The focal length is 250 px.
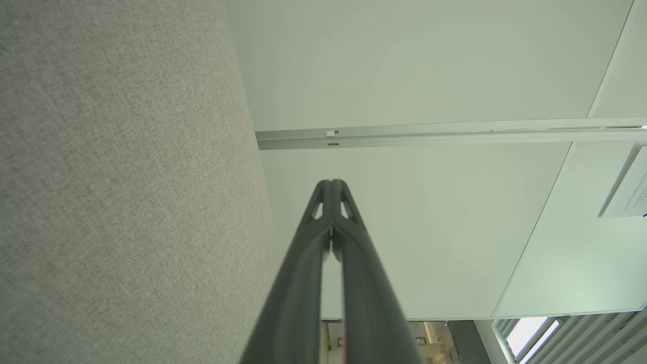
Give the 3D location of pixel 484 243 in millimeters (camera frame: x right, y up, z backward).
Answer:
(593, -241, -890)

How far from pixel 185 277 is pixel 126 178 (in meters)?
0.10

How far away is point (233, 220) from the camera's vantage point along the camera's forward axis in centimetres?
29.8

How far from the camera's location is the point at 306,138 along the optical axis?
2.356ft

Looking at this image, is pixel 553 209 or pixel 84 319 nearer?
pixel 84 319

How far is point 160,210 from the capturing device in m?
0.18

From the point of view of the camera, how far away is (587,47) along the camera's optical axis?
0.54 meters

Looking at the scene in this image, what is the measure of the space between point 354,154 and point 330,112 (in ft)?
0.49

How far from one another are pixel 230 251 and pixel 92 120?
0.19m

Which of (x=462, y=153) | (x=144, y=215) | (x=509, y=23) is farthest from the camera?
(x=462, y=153)

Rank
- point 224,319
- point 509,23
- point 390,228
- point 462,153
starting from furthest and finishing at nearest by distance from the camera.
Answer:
point 390,228, point 462,153, point 509,23, point 224,319

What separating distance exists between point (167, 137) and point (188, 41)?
0.320ft

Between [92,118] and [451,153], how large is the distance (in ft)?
2.53

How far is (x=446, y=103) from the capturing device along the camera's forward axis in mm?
626

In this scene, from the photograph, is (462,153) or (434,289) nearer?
(462,153)

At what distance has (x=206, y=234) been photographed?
0.24m

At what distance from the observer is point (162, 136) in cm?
18.4

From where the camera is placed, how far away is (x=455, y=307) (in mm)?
1086

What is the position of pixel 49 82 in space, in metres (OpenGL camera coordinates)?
(-0.131, 0.046, -0.110)

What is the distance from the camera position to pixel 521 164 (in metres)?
0.72

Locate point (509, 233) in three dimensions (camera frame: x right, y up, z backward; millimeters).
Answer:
(665, -199, -863)

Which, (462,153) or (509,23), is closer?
(509,23)

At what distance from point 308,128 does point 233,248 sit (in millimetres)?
462
